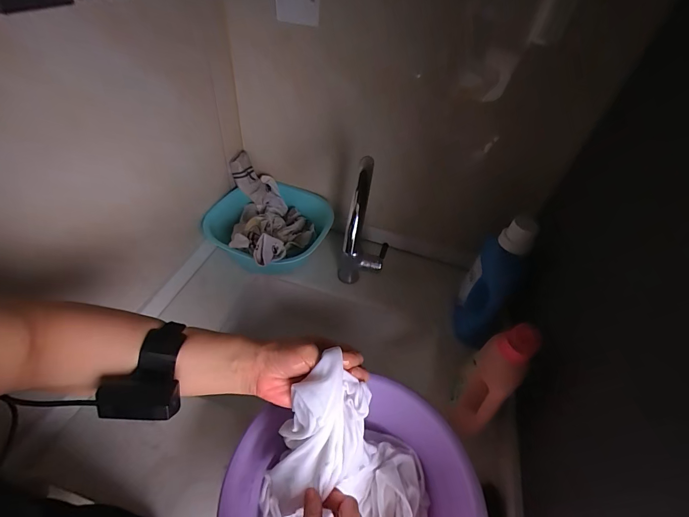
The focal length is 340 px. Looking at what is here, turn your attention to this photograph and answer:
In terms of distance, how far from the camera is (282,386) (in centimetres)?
37.0

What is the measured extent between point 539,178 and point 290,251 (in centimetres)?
87.2

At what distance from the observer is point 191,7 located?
54.2 centimetres

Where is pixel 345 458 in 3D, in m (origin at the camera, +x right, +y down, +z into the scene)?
(0.001, 0.222, 0.377)

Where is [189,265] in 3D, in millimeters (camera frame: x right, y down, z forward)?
(-347, 16, 762)

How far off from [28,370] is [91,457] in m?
0.266

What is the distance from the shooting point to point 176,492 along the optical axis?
0.496m

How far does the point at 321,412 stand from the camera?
0.350m

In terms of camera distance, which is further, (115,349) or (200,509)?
(200,509)

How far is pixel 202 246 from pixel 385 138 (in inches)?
31.32

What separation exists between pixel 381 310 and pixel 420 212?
24.51 inches

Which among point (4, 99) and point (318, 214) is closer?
point (4, 99)

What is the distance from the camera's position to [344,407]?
370 millimetres

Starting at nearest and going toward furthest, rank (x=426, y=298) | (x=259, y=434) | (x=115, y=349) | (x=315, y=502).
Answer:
(x=115, y=349)
(x=315, y=502)
(x=259, y=434)
(x=426, y=298)

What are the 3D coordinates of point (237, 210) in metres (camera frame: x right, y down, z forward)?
(-0.262, -0.119, 0.834)

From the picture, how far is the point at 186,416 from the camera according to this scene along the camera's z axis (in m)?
0.557

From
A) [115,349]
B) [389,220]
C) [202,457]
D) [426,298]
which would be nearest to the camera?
[115,349]

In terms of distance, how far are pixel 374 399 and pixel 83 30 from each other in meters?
0.621

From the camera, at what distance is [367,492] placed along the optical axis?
0.495 meters

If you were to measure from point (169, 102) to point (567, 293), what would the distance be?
29.20 inches

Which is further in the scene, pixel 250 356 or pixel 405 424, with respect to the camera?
pixel 405 424

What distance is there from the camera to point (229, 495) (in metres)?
0.417

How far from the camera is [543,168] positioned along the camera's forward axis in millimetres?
1090
